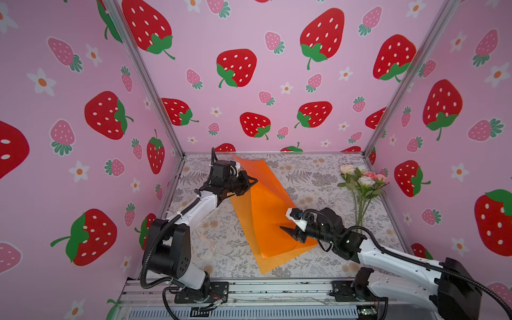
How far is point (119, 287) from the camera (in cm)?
76.3
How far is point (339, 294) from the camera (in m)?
0.743
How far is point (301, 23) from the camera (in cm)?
75.7
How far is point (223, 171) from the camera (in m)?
0.702
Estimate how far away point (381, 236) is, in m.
0.903
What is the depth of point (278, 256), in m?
0.784
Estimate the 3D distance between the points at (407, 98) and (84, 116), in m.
1.312
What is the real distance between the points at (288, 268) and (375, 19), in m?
1.047
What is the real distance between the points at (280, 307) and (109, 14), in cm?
123.7
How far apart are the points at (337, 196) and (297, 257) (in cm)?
40.1
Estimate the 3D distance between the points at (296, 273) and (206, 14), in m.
1.074
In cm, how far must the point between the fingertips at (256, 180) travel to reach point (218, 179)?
21.6
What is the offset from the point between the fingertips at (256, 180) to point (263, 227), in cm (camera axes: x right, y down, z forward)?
2.9, 22.4, 4.7
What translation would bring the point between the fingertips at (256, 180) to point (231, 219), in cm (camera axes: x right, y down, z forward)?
-12.6, 19.3, 7.9
